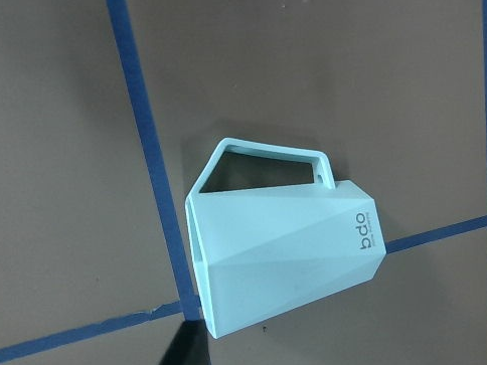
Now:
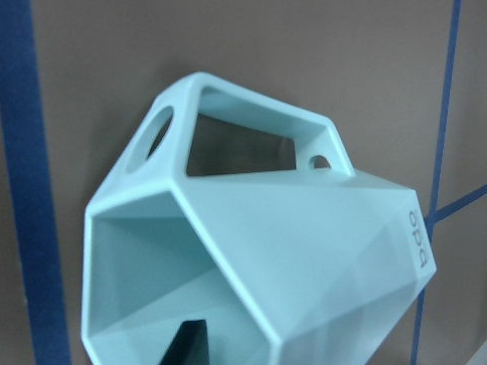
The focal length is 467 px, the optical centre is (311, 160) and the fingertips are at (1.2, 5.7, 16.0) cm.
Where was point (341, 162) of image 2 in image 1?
[326, 179]
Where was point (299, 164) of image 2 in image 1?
[314, 179]
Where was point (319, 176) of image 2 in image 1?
[306, 188]
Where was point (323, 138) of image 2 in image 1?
[319, 164]
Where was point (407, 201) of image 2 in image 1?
[355, 206]
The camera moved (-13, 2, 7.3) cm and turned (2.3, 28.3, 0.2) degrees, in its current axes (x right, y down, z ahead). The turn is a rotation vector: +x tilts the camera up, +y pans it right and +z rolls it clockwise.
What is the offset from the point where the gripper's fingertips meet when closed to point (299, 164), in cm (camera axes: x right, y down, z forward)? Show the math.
Match in image 1: (314, 179)
Lens distortion: small
Corrected for the turn = (314, 179) rotated by (-2.3, -28.3, -0.2) degrees = (63, 202)
Parallax in x = 63 − 299 = -236 px
Pixels from centre = 63 − 311 = -248 px
Depth = (focal length × move right − pixels from centre × move ahead) / parallax = (467 × (-13) − (-248) × 7.3) / (-236) = (-6071 − (-1810.4)) / (-236) = -4260.6 / (-236) = 18.1 cm
Right of the camera = (x − centre x) × depth / focal length = (299 − 311) × 18.1 / 467 = -0.5 cm
Down from the camera = (y − centre y) × depth / focal length = (164 − 160) × 18.1 / 467 = 0.2 cm
Offset = (right, down, depth) − fingertips = (-0.5, 0.2, 18.1) − (1.2, 5.7, 16.0) = (-1.7, -5.5, 2.1) cm
Would closing now pinch that exact spot? no
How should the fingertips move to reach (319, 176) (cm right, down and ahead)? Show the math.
Match in image 1: (306, 188)
Lens distortion: small
Corrected for the turn = (306, 188) rotated by (-2.3, -28.3, -0.2) degrees = (53, 213)
Parallax in x = 53 − 319 = -266 px
Pixels from centre = 53 − 311 = -258 px
Depth = (focal length × move right − pixels from centre × move ahead) / parallax = (467 × (-13) − (-258) × 7.3) / (-266) = (-6071 − (-1883.4)) / (-266) = -4187.6 / (-266) = 15.7 cm
Right of the camera = (x − centre x) × depth / focal length = (319 − 311) × 15.7 / 467 = 0.3 cm
Down from the camera = (y − centre y) × depth / focal length = (176 − 160) × 15.7 / 467 = 0.5 cm
Offset = (right, down, depth) − fingertips = (0.3, 0.5, 15.7) − (1.2, 5.7, 16.0) = (-0.9, -5.2, -0.3) cm
Would closing now pinch that exact spot? no
